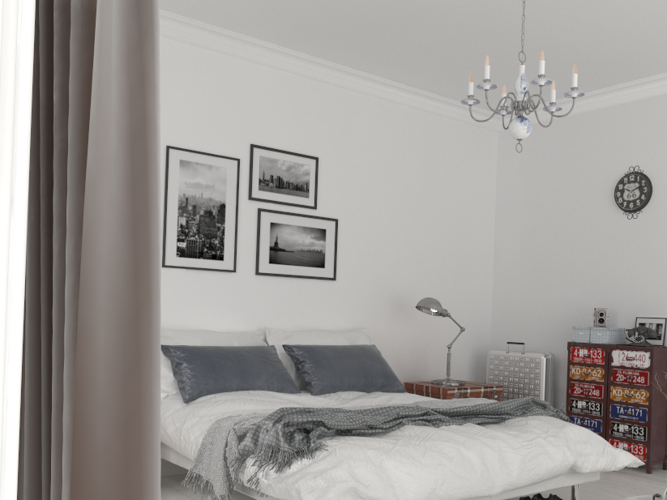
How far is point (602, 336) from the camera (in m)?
5.736
